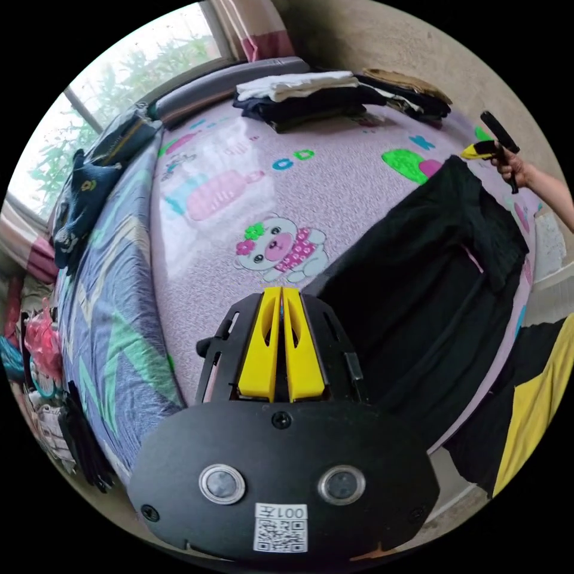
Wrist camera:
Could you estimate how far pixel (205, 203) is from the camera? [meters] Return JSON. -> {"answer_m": 0.305}
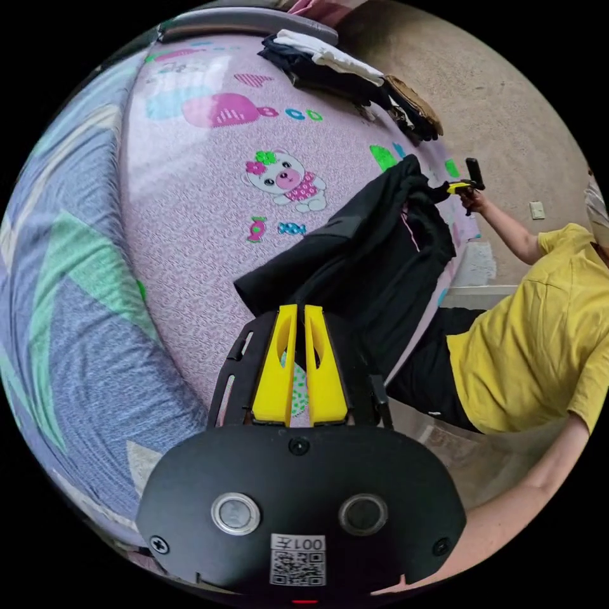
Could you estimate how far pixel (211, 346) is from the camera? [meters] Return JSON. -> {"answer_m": 0.198}
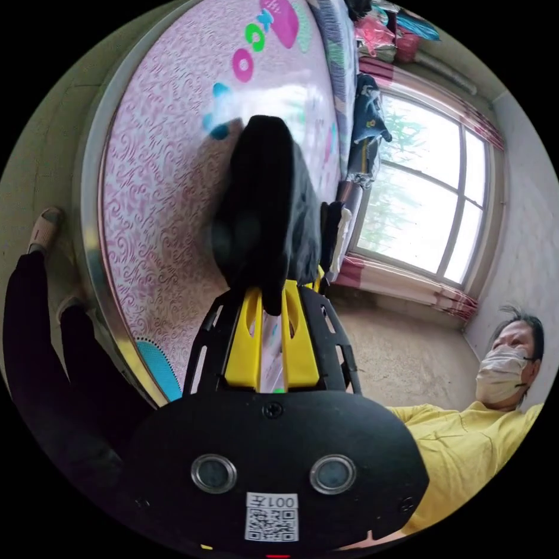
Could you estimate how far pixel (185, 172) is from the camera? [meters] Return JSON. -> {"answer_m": 0.095}
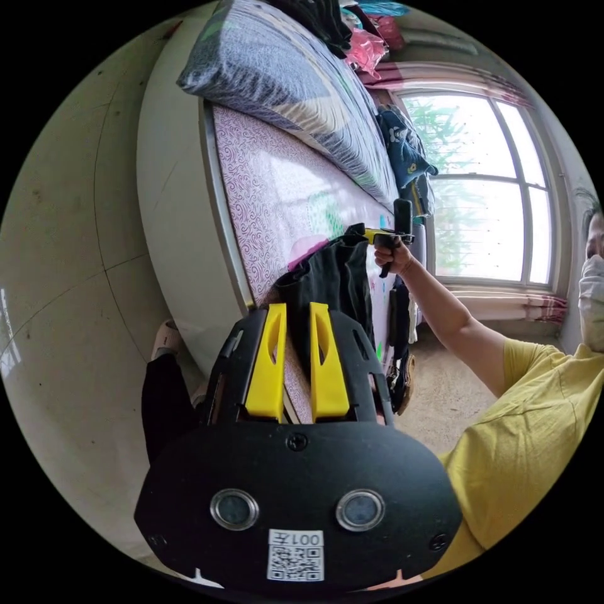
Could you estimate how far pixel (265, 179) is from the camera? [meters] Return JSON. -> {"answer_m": 0.147}
